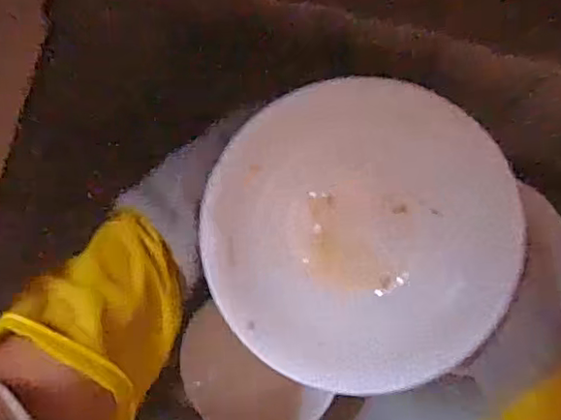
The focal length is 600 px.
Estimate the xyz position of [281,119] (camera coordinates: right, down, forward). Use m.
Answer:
(0.001, -0.055, 0.367)

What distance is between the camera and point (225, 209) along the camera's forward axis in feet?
1.182

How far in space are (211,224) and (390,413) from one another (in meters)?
0.371

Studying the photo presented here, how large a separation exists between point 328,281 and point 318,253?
1.9 centimetres

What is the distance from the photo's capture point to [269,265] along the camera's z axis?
36.7cm

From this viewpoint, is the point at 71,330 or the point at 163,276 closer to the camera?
the point at 71,330

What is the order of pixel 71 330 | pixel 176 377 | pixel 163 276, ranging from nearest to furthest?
pixel 71 330 < pixel 163 276 < pixel 176 377

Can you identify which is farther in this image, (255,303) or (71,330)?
(255,303)

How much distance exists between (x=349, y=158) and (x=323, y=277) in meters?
0.075

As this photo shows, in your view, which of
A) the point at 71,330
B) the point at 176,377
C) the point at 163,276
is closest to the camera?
the point at 71,330

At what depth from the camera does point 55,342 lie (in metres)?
0.270

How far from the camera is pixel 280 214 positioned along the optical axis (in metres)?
0.371

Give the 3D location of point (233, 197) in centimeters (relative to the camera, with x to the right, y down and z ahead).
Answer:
(-2.9, -0.7, 36.2)

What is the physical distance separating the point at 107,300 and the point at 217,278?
76mm

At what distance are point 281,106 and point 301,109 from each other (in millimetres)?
13

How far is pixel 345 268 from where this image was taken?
0.375 metres

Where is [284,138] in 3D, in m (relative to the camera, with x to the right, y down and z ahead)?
(0.002, -0.044, 0.369)

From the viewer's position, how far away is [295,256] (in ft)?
1.221

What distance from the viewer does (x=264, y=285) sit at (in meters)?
0.365

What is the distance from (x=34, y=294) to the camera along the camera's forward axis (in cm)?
28.9

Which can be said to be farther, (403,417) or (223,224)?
(403,417)

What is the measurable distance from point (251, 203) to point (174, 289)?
70 millimetres

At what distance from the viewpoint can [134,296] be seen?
1.028 feet
